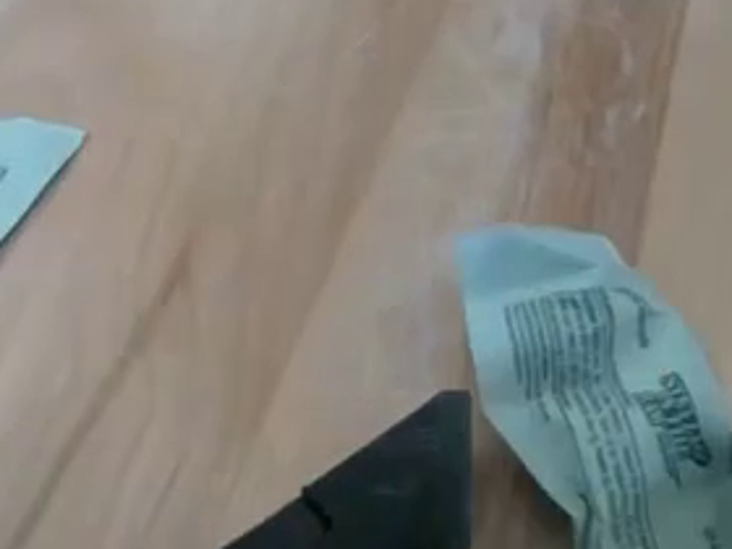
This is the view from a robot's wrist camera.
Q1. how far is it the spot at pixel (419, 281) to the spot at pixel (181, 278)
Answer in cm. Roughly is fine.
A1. approx. 4 cm

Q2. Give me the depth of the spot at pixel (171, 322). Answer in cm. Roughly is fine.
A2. approx. 13 cm

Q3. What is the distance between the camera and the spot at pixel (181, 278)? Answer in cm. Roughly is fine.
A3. approx. 13 cm

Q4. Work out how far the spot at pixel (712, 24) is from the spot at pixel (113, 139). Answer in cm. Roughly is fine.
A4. approx. 10 cm

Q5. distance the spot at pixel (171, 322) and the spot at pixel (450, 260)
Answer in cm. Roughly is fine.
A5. approx. 4 cm

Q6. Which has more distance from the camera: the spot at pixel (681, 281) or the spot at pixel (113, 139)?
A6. the spot at pixel (113, 139)

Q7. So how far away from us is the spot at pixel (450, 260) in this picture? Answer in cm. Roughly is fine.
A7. approx. 12 cm

